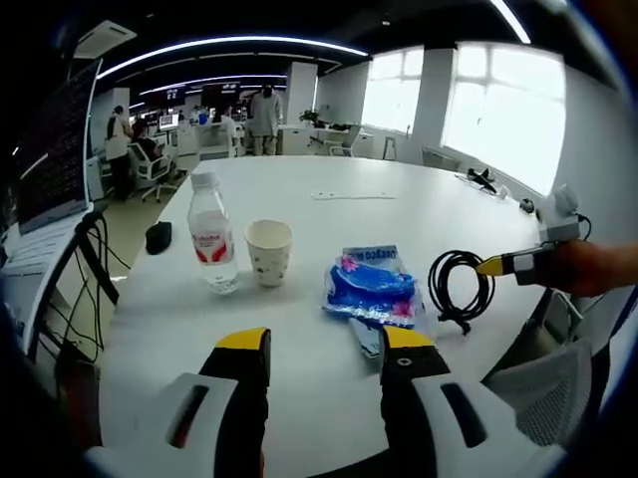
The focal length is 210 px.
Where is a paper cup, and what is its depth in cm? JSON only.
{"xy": [267, 251], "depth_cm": 25.7}
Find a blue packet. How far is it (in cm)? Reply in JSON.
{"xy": [371, 289], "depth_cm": 28.8}
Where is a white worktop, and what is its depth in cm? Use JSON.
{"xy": [400, 214], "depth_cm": 58.1}
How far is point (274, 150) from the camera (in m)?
2.893
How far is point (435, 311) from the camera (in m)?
0.289
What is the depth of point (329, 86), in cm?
563.9
